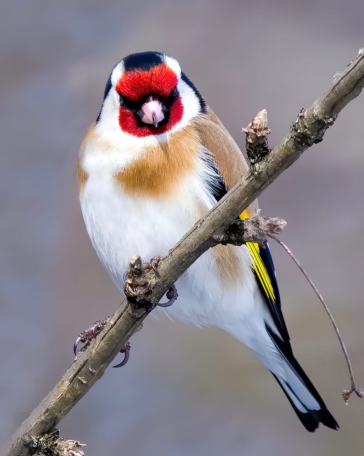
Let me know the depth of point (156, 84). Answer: 21.0 cm.
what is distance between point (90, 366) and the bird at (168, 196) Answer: 5.5 cm.
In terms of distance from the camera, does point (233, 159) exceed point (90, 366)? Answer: Yes.
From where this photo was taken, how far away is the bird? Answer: 21.2 cm.
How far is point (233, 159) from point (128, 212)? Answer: 4.0 cm.
